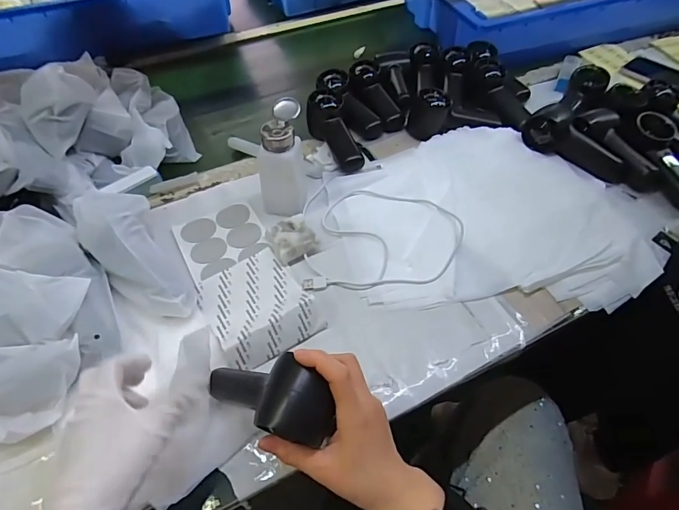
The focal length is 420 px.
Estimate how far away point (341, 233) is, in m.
0.553
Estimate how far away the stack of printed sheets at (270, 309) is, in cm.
47.3
